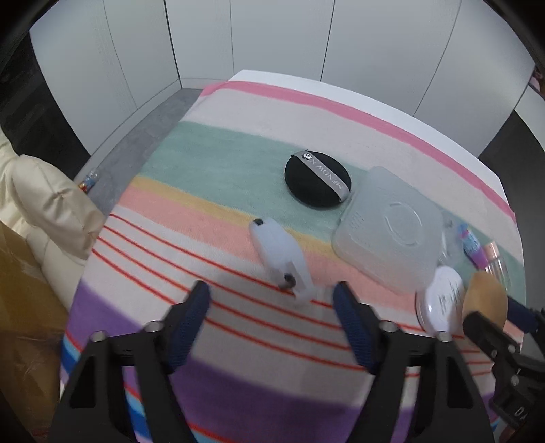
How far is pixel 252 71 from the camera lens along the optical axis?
0.882 feet

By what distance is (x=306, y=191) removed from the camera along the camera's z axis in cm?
15.3

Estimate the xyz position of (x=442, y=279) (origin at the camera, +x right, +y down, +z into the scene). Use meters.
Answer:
(0.133, 0.038, 0.119)

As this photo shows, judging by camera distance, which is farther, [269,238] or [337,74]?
[337,74]

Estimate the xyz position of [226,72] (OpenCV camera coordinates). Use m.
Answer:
(-0.246, -0.872, 0.896)

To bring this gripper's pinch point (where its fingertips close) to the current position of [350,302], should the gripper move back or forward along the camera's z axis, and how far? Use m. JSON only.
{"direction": "back", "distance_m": 0.037}

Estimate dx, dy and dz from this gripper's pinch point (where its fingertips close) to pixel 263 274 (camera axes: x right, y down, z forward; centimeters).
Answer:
(-0.5, -0.6, 0.5)

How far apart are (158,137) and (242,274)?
1016 mm

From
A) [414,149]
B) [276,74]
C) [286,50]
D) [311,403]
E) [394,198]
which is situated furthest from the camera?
[286,50]

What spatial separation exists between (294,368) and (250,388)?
0.031 meters

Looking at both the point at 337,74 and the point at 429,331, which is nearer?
the point at 429,331

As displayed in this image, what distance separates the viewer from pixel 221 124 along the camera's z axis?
0.650ft

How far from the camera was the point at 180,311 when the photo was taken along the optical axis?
0.081m

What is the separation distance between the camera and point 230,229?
0.483 ft

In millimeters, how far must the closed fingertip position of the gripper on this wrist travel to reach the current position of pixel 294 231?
42

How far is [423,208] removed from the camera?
0.134 metres

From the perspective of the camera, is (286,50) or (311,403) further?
(286,50)

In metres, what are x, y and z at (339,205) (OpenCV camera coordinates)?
(0.054, -0.019, 0.160)

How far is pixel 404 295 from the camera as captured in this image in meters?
0.129

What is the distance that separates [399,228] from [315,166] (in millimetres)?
80

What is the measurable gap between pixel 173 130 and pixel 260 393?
0.834 feet

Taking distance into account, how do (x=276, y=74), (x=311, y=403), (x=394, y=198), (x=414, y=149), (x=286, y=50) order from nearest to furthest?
(x=311, y=403) → (x=394, y=198) → (x=414, y=149) → (x=276, y=74) → (x=286, y=50)

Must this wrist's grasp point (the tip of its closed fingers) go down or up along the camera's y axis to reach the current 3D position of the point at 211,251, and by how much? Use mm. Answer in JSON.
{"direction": "up", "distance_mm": 20}

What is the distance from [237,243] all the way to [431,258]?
142 mm

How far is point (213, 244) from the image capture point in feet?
0.465

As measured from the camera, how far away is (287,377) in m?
0.107

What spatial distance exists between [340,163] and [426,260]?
0.376 feet
